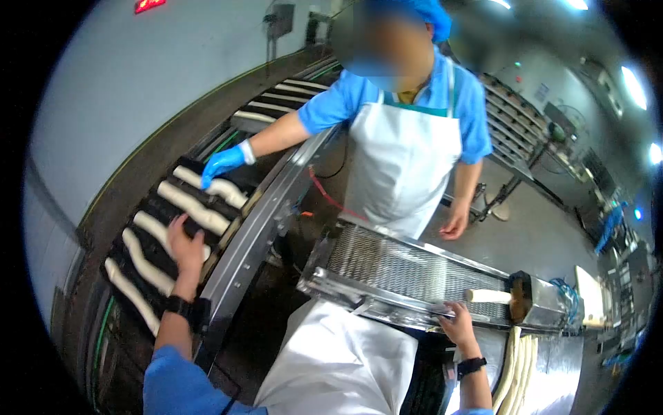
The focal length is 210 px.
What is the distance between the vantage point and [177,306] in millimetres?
301

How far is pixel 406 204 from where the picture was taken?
74.0cm

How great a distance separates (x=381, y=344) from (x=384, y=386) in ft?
0.627

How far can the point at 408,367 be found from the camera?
0.527 meters

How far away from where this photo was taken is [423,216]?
86.7cm

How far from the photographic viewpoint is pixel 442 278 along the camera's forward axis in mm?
624

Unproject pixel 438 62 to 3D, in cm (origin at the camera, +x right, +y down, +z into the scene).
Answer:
(26.2, -41.7, 45.2)

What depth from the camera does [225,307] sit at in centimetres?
45.1

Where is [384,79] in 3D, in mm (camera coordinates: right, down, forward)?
(108, -366, 512)

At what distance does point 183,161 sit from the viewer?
2.087 ft

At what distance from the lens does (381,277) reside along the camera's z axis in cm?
59.0

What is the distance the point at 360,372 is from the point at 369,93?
77.4 centimetres

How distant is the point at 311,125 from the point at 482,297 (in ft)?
2.553

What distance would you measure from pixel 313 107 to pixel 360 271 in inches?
19.56

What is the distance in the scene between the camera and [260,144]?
576mm

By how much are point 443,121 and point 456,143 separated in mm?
100

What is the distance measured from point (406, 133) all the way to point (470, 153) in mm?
242

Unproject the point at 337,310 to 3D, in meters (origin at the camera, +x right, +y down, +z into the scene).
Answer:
(-0.034, 0.353, 0.685)
